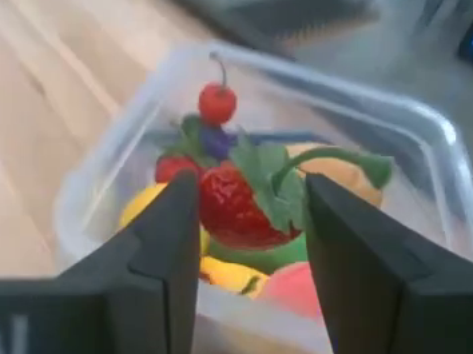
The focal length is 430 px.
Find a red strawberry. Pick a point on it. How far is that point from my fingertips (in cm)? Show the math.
Where the fingertips would meet: pixel (251, 202), depth ≈ 10.9 cm
Red strawberry: pixel (234, 221), depth ≈ 10.0 cm
Ahead = object depth − fingertip depth = 10.0 − 10.9 = -0.9 cm
Right of the fingertips ≈ -0.5 cm
Down from the fingertips ≈ 0.3 cm
Distance = √(ahead² + right² + down²) = √((-0.9)² + (-0.5)² + 0.3²) = 1.1 cm
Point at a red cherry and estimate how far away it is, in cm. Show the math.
Pixel: (217, 98)
Opposite edges: (217, 83), (217, 124)
Span in the image = 124 − 83 = 41 px
True span ≈ 2.7 cm
Distance from the camera = focal length × true span / span in the image = 430 × 2.7 / 41 = 28.3 cm
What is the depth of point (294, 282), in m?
0.173
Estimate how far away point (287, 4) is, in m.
2.679
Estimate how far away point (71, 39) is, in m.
0.411
